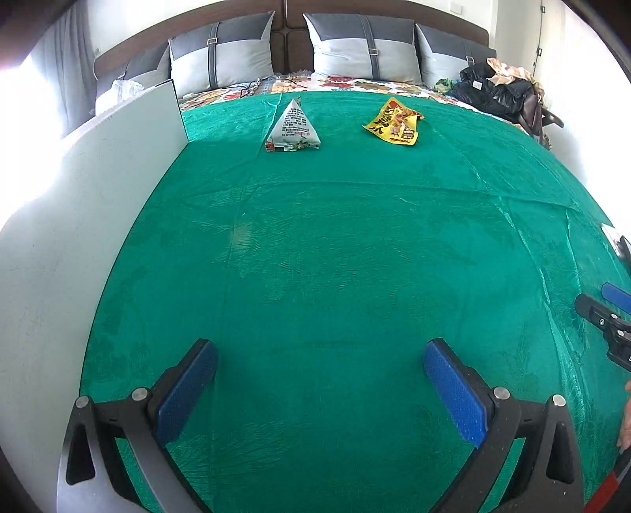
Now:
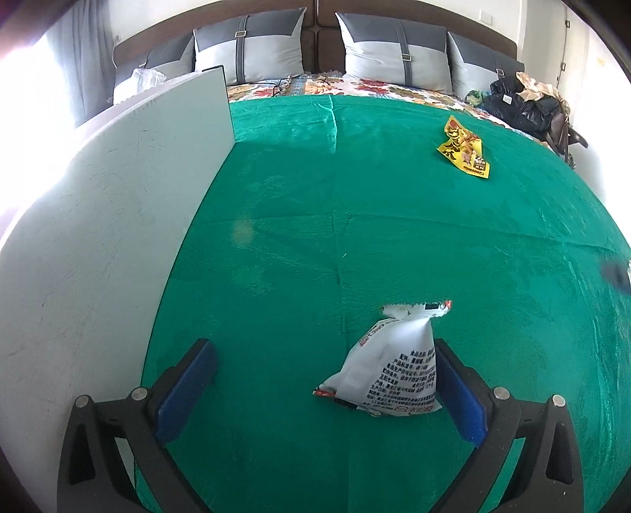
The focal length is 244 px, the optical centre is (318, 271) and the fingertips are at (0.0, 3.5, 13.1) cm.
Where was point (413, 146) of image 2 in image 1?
[342, 127]
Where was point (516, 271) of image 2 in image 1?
[424, 218]
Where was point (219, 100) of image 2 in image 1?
[170, 110]
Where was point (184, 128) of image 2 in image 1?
[137, 135]
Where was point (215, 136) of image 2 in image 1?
[164, 139]
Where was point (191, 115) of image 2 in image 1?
[144, 125]
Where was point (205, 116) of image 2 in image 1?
[156, 124]
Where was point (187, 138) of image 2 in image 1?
[140, 142]
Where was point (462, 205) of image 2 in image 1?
[374, 168]
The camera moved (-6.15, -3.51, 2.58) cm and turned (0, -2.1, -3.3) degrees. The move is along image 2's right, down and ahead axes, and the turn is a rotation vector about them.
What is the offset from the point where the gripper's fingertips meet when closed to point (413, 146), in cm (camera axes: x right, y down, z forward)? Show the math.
Match in image 1: (342, 127)
Lens distortion: too large to triangulate
Depth: about 24.3 cm
Right of the camera: about 11.2 cm
Down from the camera: about -14.6 cm
From the fingertips = (right, down, depth) - fingertips = (11.2, -14.6, 24.3) - (0.0, 3.5, 13.1) = (11.2, -18.1, 11.2) cm
Is that point where the fingertips would close? no
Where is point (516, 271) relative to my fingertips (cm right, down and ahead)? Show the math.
Match in image 1: (424, 218)
Lens distortion: too large to triangulate
Depth: about 13.8 cm
Right of the camera: about 14.9 cm
Down from the camera: about 0.0 cm
From the fingertips = (right, down, depth) - fingertips = (14.9, 0.0, 13.8) - (0.0, 3.5, 13.1) = (14.9, -3.5, 0.7) cm
Is that point where the fingertips would close? no
